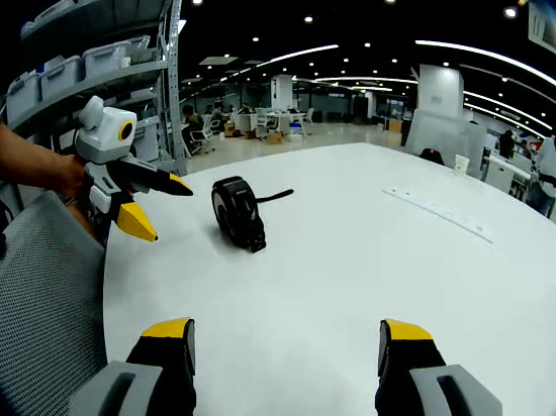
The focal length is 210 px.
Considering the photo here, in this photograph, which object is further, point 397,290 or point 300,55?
point 300,55

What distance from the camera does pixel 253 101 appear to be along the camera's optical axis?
5.779 metres

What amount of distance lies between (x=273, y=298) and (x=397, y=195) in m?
0.393

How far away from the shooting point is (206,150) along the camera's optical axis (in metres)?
4.334

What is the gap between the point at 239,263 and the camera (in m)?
0.265

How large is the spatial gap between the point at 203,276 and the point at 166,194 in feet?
1.116

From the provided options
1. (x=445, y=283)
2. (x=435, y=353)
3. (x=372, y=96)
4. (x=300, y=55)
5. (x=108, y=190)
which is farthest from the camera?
(x=372, y=96)

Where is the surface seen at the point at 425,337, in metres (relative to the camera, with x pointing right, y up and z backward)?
(0.094, -0.083, -0.094)

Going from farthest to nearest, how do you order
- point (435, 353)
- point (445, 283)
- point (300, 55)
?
point (300, 55)
point (445, 283)
point (435, 353)

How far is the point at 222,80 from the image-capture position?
545.1 cm

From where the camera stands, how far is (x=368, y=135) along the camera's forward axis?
475.7 cm

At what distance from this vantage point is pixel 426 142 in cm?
93.5

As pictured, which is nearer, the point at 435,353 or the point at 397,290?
the point at 435,353

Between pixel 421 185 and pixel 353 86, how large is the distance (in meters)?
6.179

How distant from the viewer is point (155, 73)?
886 millimetres

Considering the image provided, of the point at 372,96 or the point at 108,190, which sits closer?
the point at 108,190

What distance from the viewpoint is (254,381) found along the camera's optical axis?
13.0cm

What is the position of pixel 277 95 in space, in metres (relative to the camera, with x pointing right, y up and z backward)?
(-0.046, 3.238, -5.542)

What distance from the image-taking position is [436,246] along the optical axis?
0.890 ft

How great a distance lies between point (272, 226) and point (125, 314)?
25.2 centimetres

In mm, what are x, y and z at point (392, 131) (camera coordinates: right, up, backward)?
(3159, 2173, -5085)

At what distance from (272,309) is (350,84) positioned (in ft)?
21.921

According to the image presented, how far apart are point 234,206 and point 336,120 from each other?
6013mm
